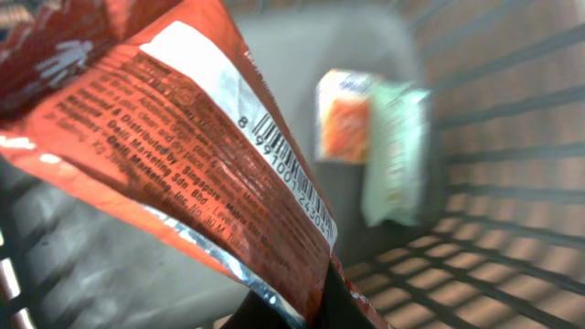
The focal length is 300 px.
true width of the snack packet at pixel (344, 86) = 45 mm.
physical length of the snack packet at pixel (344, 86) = 75 mm.
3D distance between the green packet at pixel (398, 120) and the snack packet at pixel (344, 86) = 55 mm.
